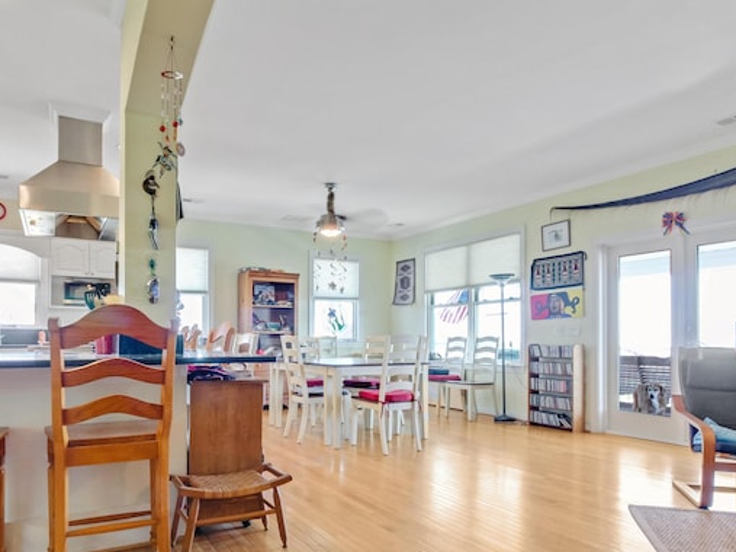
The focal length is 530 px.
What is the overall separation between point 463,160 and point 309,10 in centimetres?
282

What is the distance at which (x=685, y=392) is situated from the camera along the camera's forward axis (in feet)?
12.7

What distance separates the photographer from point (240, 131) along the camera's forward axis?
445cm

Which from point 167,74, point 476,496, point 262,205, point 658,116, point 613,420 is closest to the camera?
point 167,74

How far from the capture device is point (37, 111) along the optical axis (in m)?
3.98

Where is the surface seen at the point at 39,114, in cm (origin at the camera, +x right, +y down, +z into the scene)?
(-255, -126, 404)

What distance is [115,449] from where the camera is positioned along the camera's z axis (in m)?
1.97

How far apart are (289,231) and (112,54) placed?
527cm

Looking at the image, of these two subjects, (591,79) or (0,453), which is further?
(591,79)

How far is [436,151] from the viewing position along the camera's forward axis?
5.04 meters

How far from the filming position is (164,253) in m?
2.71

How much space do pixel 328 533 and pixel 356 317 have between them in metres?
6.19

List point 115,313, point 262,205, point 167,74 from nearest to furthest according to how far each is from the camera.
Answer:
1. point 115,313
2. point 167,74
3. point 262,205

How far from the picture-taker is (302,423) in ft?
16.3

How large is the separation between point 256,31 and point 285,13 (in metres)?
0.24

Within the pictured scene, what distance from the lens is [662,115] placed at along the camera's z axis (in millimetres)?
4201

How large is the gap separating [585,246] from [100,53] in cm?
496

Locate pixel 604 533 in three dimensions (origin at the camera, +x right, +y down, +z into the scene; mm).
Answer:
(1204, 1316, 2753)

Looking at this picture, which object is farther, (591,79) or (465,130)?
(465,130)

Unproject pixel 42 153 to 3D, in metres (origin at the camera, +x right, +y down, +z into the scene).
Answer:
(-3.13, -1.18, 5.01)

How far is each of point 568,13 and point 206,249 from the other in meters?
5.96

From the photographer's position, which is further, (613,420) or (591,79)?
(613,420)

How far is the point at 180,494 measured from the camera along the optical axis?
238 cm
